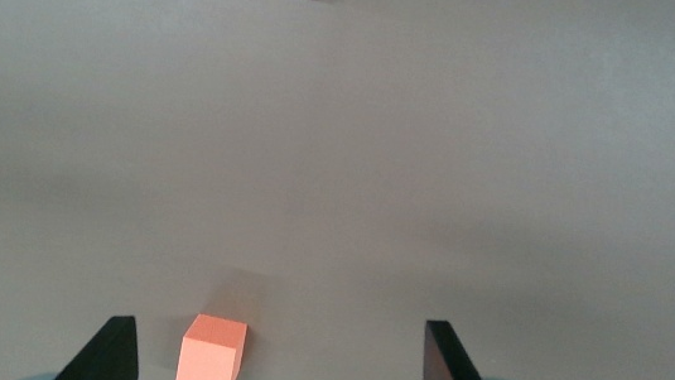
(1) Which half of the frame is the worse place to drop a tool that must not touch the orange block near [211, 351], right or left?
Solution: left
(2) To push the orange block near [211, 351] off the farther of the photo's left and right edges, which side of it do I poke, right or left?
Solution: left
